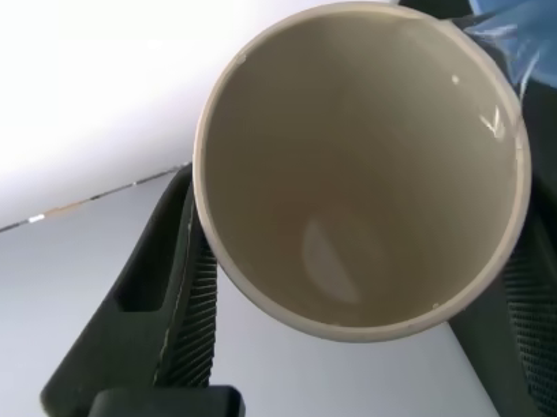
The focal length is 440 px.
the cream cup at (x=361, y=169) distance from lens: 13.7 centimetres
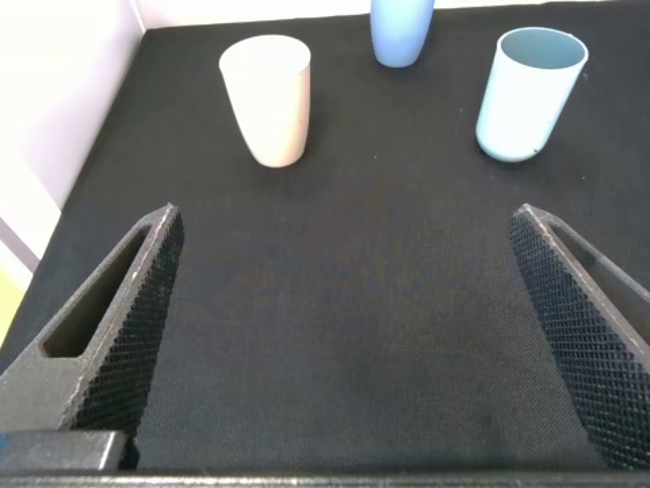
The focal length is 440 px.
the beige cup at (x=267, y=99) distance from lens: 36.3 centimetres
